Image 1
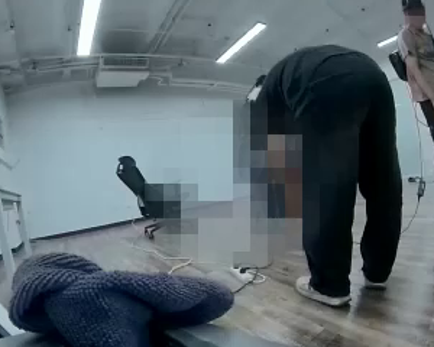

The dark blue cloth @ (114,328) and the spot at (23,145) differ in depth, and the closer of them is the dark blue cloth @ (114,328).
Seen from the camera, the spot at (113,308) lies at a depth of 6.0 centimeters.
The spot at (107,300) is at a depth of 6.0 centimeters.
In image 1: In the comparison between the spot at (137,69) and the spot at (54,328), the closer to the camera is the spot at (54,328).
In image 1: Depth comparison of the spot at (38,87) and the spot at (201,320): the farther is the spot at (38,87).
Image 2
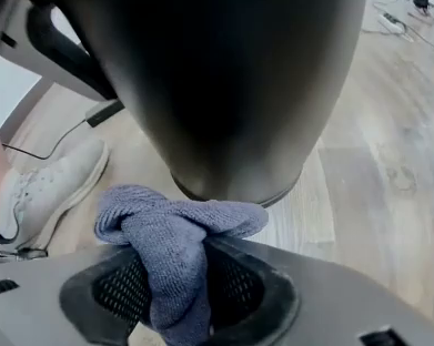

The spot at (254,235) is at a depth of 21.8 centimeters.
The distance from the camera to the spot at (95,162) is 27.6 centimeters.
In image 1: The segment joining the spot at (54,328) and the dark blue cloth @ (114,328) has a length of 2.5 centimeters.
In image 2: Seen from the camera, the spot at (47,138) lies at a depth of 38.8 centimeters.
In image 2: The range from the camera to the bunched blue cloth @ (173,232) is 7.7 centimeters.
